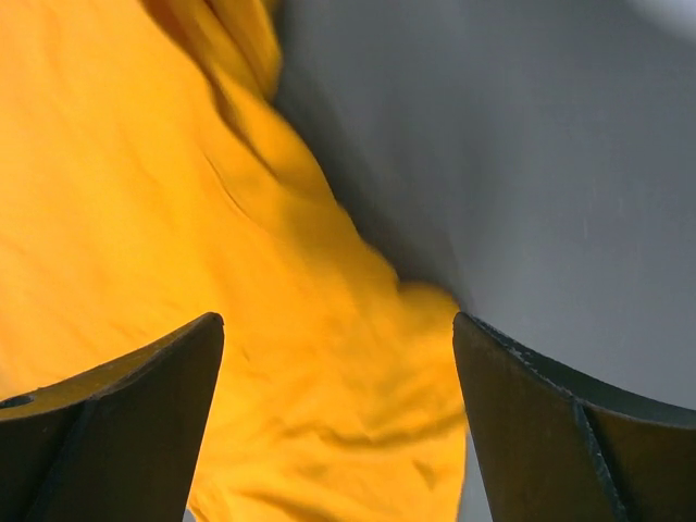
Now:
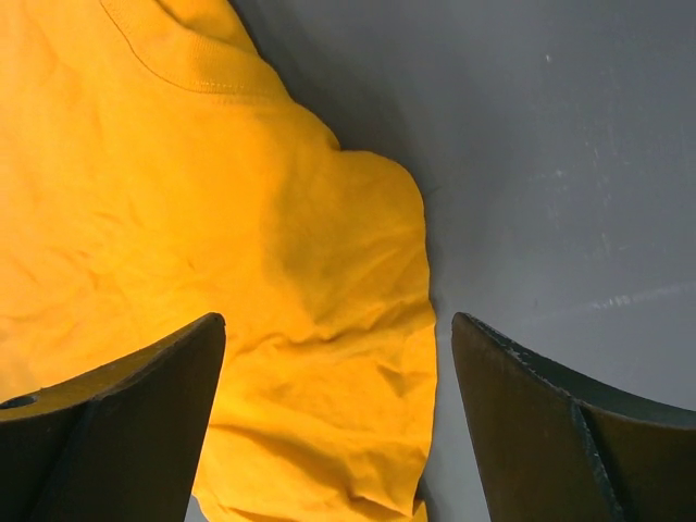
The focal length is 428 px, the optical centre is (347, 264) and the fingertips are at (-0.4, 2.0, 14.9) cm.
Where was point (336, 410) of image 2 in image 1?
[369, 494]
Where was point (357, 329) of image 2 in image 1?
[402, 437]
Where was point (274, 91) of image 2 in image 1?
[344, 230]
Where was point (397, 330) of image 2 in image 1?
[436, 437]
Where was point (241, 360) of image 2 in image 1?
[285, 443]
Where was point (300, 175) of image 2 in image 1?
[363, 304]
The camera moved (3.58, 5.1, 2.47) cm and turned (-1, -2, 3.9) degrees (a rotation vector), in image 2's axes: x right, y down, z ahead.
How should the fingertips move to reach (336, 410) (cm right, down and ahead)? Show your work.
Same point in image 1: (369, 494)
Lens distortion: small
Corrected for the turn = (369, 494) rotated by (1, 2, -3.9) degrees = (399, 483)
Disparity in y = 483 − 410 = 73 px
Pixels from centre = 483 − 264 = 219 px
Depth = (focal length × move down − pixels from centre × move ahead) ÷ disparity = (428 × 5.1 − 219 × 2.47) ÷ 73 = (2182.8 − 540.93) ÷ 73 = 1641.87 ÷ 73 = 22.5 cm
Right of the camera = (x − centre x) × depth ÷ focal length = (336 − 347) × 22.5 ÷ 428 = -0.6 cm
Down from the camera = (y − centre y) × depth ÷ focal length = (410 − 264) × 22.5 ÷ 428 = 7.7 cm
Offset = (right, down, depth) − fingertips = (-0.6, 7.7, 22.5) − (-0.4, 2.0, 14.9) = (-0.2, 5.7, 7.6) cm
Would the fingertips close on that exact spot? no
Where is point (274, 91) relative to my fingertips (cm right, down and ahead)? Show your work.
Same point in image 1: (344, 230)
Lens distortion: small
Corrected for the turn = (344, 230) rotated by (1, 2, -3.9) degrees = (356, 222)
Disparity in y = 222 − 91 = 131 px
Pixels from centre = 222 − 264 = -42 px
Depth = (focal length × move down − pixels from centre × move ahead) ÷ disparity = (428 × 5.1 − (-42) × 2.47) ÷ 131 = (2182.8 − (-103.74)) ÷ 131 = 2286.54 ÷ 131 = 17.5 cm
Right of the camera = (x − centre x) × depth ÷ focal length = (274 − 347) × 17.5 ÷ 428 = -3.0 cm
Down from the camera = (y − centre y) × depth ÷ focal length = (91 − 264) × 17.5 ÷ 428 = -7.1 cm
Offset = (right, down, depth) − fingertips = (-3.0, -7.1, 17.5) − (-0.4, 2.0, 14.9) = (-2.6, -9.1, 2.6) cm
Would the fingertips close on that exact spot? no
